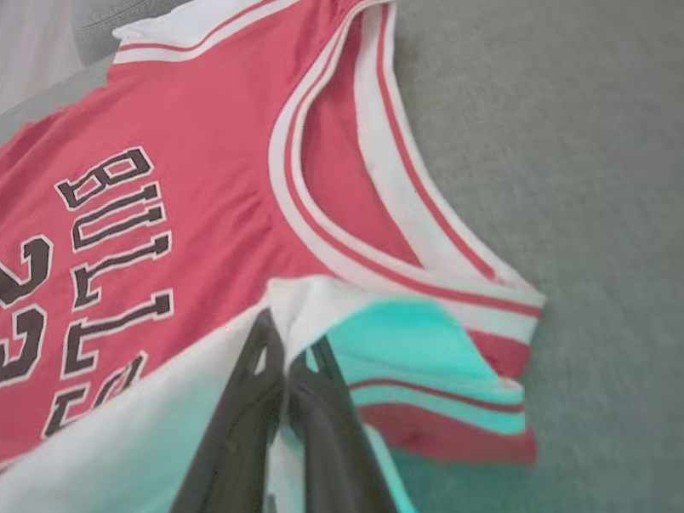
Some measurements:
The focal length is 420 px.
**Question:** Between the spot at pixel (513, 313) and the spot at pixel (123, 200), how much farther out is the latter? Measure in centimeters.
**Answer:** 6.7 cm

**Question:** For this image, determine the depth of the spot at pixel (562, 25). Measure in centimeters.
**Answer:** 19.9 cm

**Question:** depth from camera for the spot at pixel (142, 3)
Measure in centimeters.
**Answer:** 42.3 cm

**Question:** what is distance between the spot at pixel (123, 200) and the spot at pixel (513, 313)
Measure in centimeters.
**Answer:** 19.1 cm

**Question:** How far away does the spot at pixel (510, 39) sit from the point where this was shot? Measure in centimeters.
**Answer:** 20.2 cm

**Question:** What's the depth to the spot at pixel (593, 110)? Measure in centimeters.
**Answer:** 17.8 cm

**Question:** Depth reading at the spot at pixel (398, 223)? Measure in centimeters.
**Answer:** 16.9 cm

